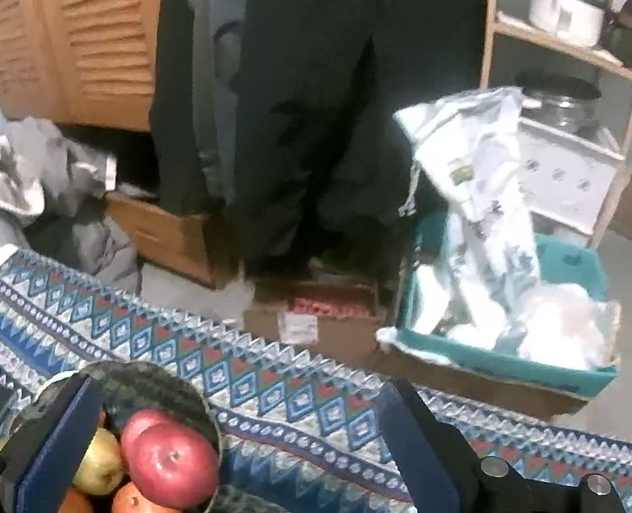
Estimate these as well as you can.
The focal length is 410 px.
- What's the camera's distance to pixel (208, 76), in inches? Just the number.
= 21.3
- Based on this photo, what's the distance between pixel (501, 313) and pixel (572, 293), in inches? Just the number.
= 4.5
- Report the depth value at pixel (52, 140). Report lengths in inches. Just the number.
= 30.0
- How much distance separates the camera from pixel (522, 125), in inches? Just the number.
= 23.5
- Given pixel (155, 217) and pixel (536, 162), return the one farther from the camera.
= pixel (155, 217)
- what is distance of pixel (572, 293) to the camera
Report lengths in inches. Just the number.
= 19.5
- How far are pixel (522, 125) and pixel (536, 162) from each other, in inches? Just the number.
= 2.8
